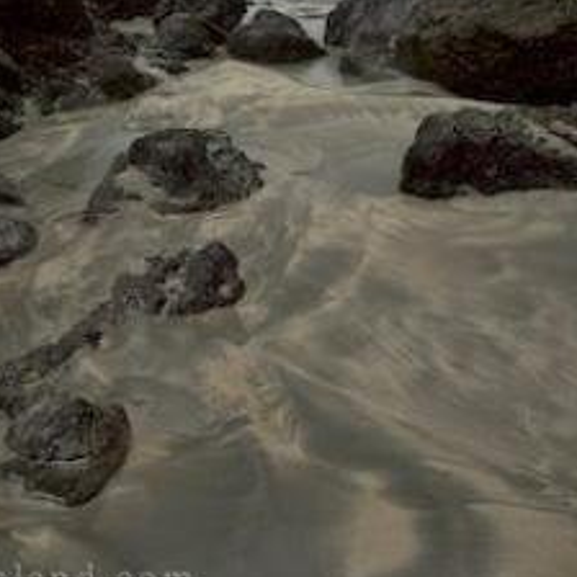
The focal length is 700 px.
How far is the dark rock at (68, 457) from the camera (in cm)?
151.1
